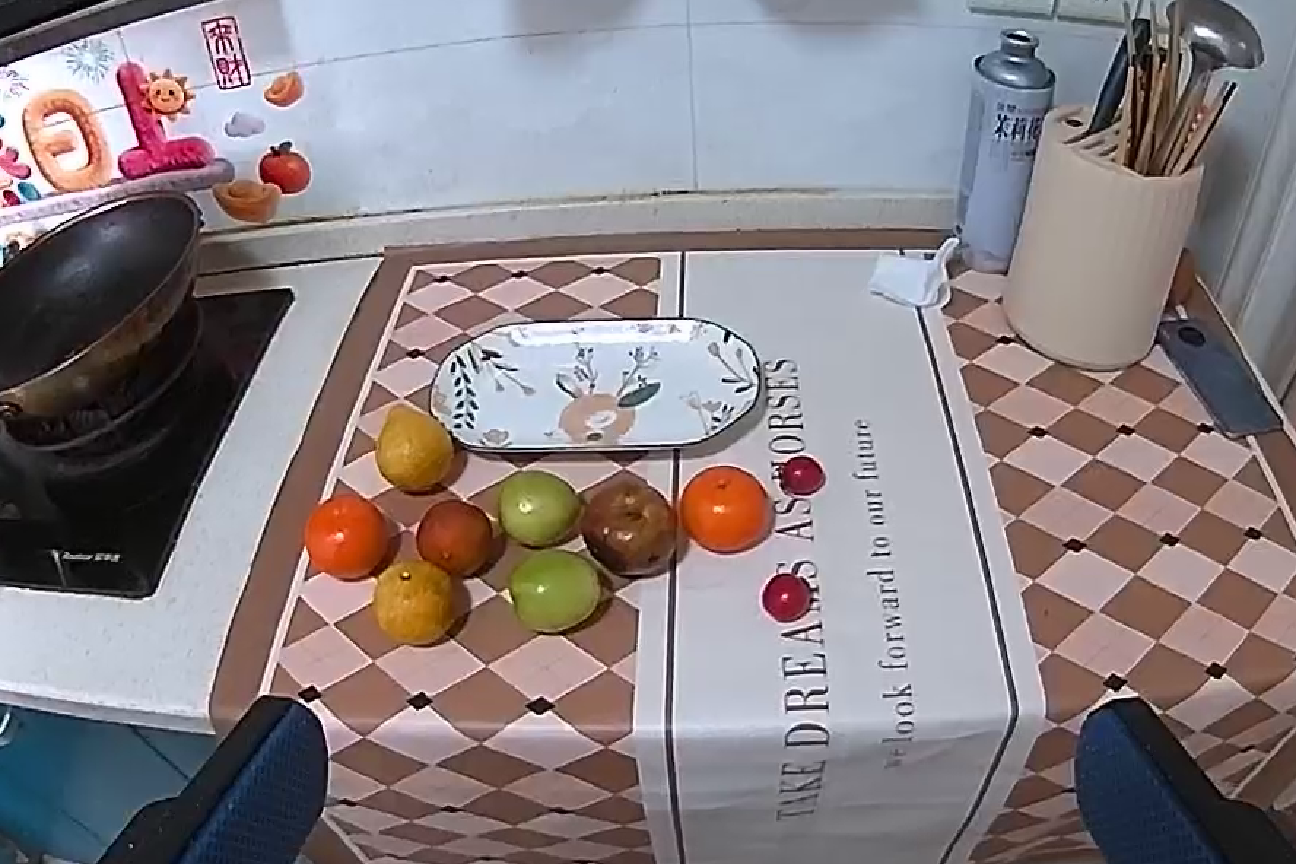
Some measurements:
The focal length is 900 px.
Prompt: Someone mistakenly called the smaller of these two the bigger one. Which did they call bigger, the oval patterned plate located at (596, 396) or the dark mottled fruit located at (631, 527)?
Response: The dark mottled fruit.

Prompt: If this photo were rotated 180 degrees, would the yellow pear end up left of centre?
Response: No.

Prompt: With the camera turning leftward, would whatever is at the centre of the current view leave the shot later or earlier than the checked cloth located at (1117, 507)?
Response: Later.

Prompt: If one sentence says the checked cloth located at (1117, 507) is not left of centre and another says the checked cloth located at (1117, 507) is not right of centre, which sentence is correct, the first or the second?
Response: The first.

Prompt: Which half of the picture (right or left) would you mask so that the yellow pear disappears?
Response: Left.

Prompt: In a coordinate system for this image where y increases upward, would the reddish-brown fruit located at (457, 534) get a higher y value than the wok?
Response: No.

